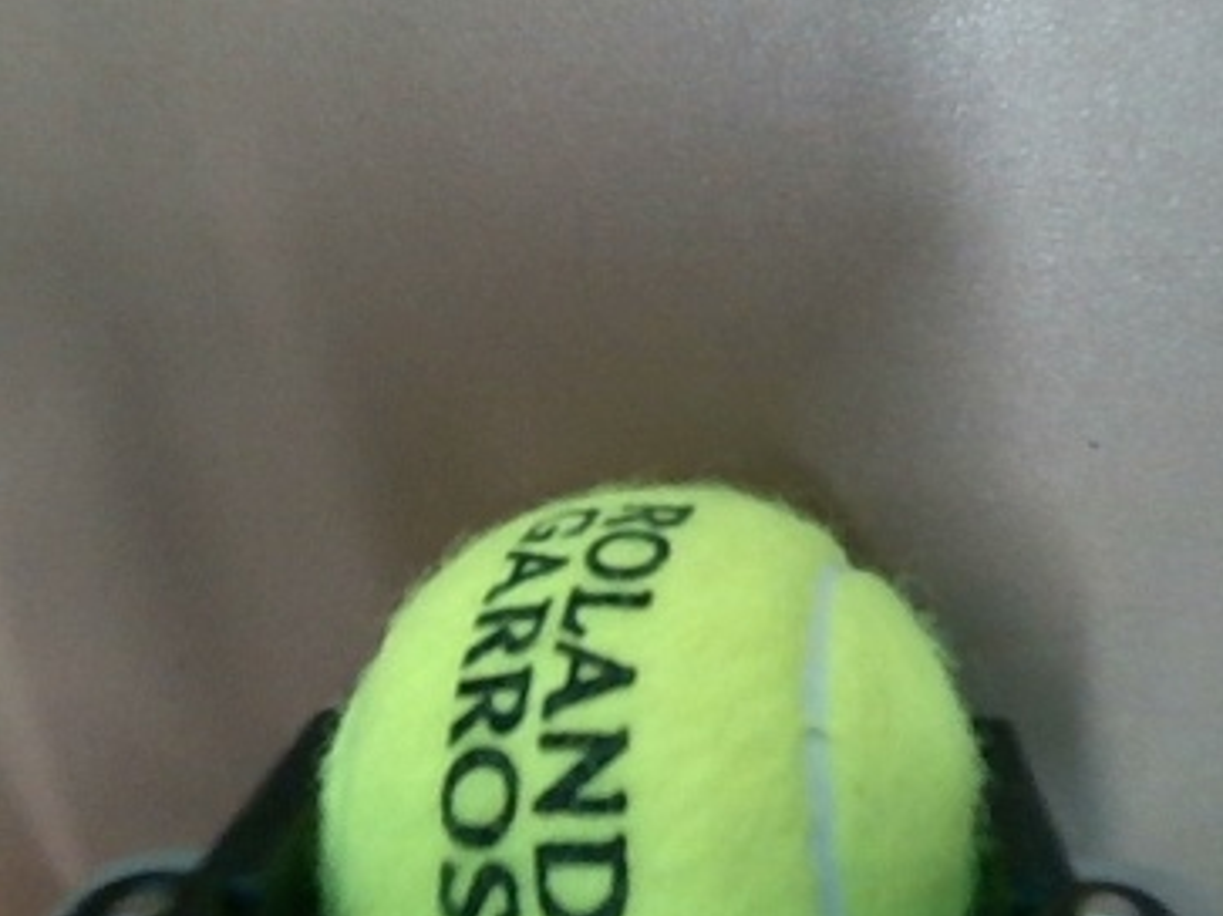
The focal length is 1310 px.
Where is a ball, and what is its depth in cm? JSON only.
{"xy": [658, 776], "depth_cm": 11.3}
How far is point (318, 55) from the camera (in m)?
0.154
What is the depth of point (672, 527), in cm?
13.2
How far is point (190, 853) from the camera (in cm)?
17.1
